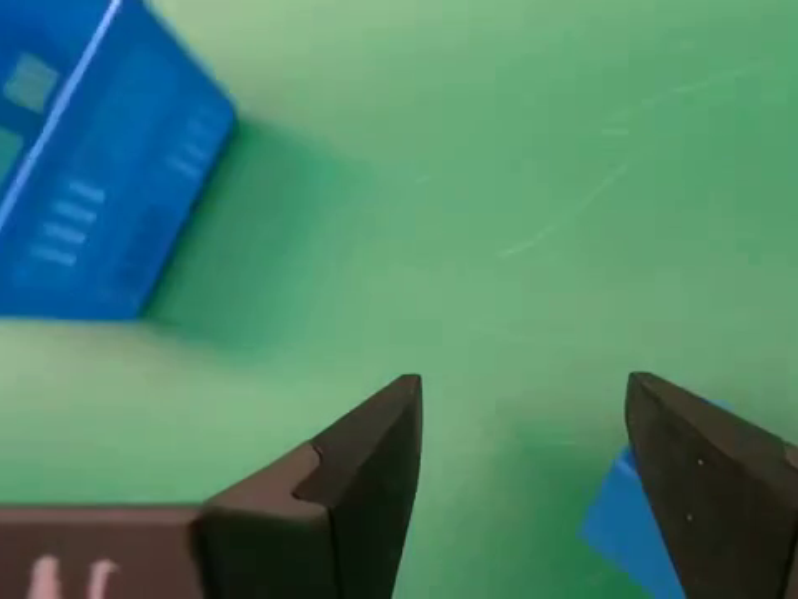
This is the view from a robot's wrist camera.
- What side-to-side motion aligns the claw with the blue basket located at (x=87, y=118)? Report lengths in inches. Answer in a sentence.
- With respect to the gripper tips, the lateral displacement of the blue basket located at (x=87, y=118) is 4.6 inches left.
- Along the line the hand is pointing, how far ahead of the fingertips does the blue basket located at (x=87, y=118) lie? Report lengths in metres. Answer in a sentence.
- Measured along the approach axis, the fingertips are short of the blue basket located at (x=87, y=118) by 0.061 metres.
